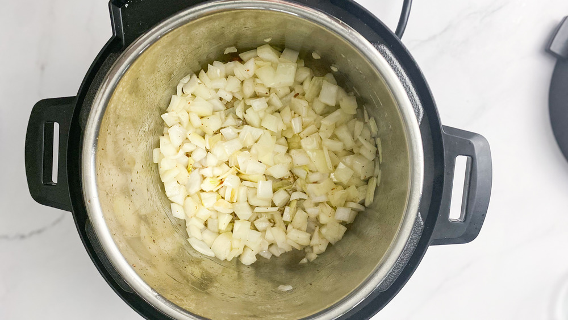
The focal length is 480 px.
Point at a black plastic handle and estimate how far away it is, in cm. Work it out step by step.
Pixel: (470, 187)
Edge pixels: (458, 242), (471, 133)
Size in pixels = √((471 − 458)² + (242 − 133)²) = 110 px
Actual size ≈ 8.2 cm
Depth = focal length × actual size ÷ size in pixels = 480 × 8.2 ÷ 110 = 35.8 cm
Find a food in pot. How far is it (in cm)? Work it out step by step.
Pixel: (267, 157)
Edge pixels: (159, 138), (379, 179)
Size in pixels = √((379 − 159)² + (179 − 138)²) = 224 px
Actual size ≈ 19.5 cm
Depth = focal length × actual size ÷ size in pixels = 480 × 19.5 ÷ 224 = 41.8 cm
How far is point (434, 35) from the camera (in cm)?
45.0
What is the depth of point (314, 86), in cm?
41.8
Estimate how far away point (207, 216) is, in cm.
41.7
